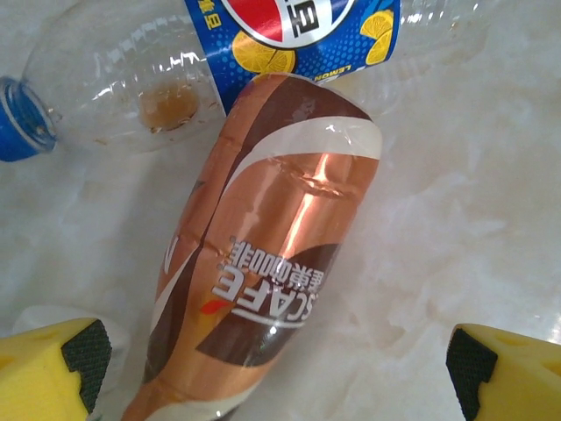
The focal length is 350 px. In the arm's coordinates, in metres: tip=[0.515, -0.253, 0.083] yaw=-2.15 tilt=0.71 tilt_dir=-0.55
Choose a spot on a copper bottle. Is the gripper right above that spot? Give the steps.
Copper bottle: at (273, 264)
Going straight down, the gripper lands at: (278, 334)
Offset right in the image ≈ -0.001 m
Offset up in the image ≈ 0.021 m
Image right, in the arm's axes = (cos(yaw), sin(yaw)) = (cos(-2.15), sin(-2.15)) = (-0.547, -0.837)
Image up, in the arm's axes = (-sin(yaw), cos(yaw)) = (0.837, -0.547)
Move = offset right × image right + offset up × image up = -0.001 × (-0.547, -0.837) + 0.021 × (0.837, -0.547) = (0.018, -0.011) m
New position = tip + move = (0.515, -0.253) + (0.018, -0.011) = (0.533, -0.264) m
Distance to move = √(0.018² + (-0.011)²) = 0.021 m
Lined up (within 0.02 m)? 0.021 ≥ 0.02, so no
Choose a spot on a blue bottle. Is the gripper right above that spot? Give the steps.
Blue bottle: at (298, 36)
Going straight down, the gripper lands at: (278, 334)
Offset right in the image ≈ 0.007 m
Offset up in the image ≈ 0.105 m
Image right, in the arm's axes = (cos(yaw), sin(yaw)) = (cos(-2.15), sin(-2.15)) = (-0.547, -0.837)
Image up, in the arm's axes = (-sin(yaw), cos(yaw)) = (0.837, -0.547)
Move = offset right × image right + offset up × image up = 0.007 × (-0.547, -0.837) + 0.105 × (0.837, -0.547) = (0.084, -0.063) m
New position = tip + move = (0.515, -0.253) + (0.084, -0.063) = (0.599, -0.316) m
Distance to move = √(0.084² + (-0.063)²) = 0.105 m
Lined up (within 0.02 m)? 0.105 ≥ 0.02, so no
